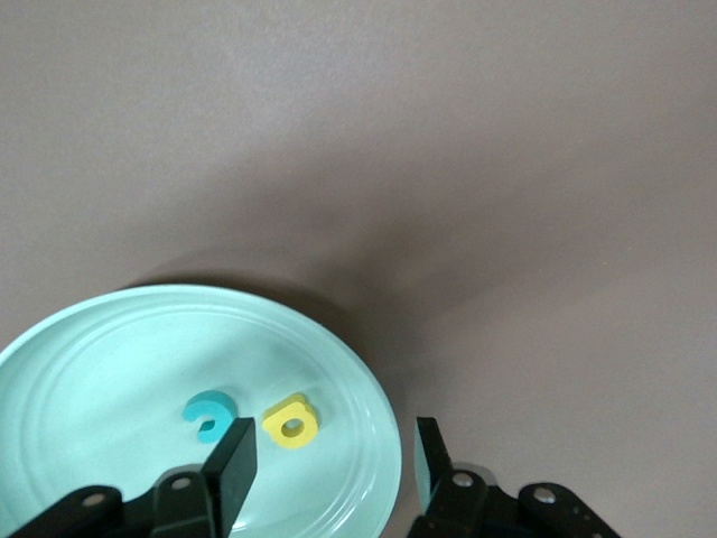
The range from the camera to the green plate @ [370, 387] is twenty centimetres.
In the depth comparison of the spot at [368, 361] and the spot at [351, 102], the closer one is the spot at [351, 102].
In camera coordinates, the spot at [457, 59] has a depth of nineteen centimetres.
Of the spot at [295, 81] and the spot at [307, 442], the camera is farther from the spot at [307, 442].
The image puts the spot at [154, 234] at a depth of nineteen centimetres.
Seen from the camera, the spot at [117, 258] lies at a depth of nineteen centimetres.
